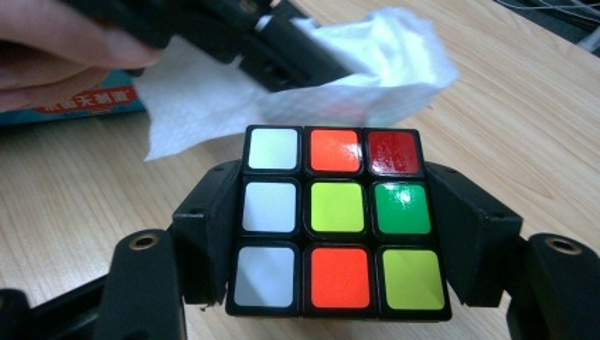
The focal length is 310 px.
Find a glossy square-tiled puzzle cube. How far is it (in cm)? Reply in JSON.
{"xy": [336, 244], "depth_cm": 7.5}
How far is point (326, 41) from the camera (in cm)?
10.4
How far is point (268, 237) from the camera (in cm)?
7.5
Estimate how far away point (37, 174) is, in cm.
18.1
